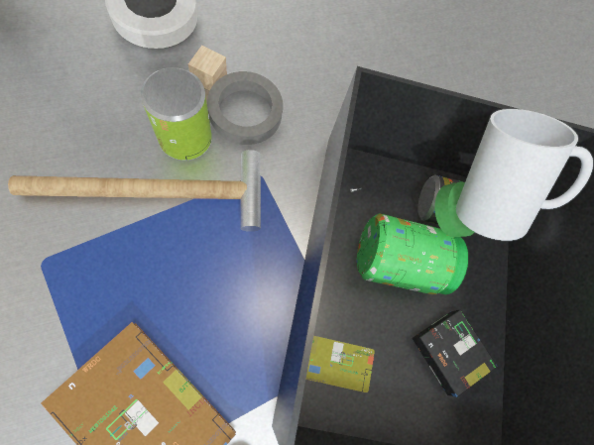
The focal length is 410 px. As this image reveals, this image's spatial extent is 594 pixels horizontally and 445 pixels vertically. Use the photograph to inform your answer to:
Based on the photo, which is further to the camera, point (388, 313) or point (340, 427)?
point (388, 313)

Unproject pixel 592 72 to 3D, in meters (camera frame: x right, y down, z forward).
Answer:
(0.534, -0.270, 0.732)

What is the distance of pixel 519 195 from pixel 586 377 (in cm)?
19.9

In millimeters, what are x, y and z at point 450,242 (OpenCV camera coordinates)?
(190, 25, 502)

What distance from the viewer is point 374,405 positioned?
1.682ft

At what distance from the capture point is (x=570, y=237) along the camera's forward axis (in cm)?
47.9

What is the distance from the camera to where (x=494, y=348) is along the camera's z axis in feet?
1.815

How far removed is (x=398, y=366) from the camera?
0.531 m

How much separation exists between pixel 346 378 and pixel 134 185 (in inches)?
14.46

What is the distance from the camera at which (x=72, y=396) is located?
466mm

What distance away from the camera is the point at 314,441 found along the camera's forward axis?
413 mm

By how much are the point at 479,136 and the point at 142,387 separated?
514 mm

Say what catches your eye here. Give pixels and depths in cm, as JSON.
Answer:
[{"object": "card", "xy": [340, 364], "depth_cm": 52.3}, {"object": "hammer", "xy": [157, 188], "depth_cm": 54.3}, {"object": "box", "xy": [454, 353], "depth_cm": 51.7}]

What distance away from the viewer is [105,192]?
53.8cm

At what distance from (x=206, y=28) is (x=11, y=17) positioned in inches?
11.02

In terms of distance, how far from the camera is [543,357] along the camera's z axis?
0.477m
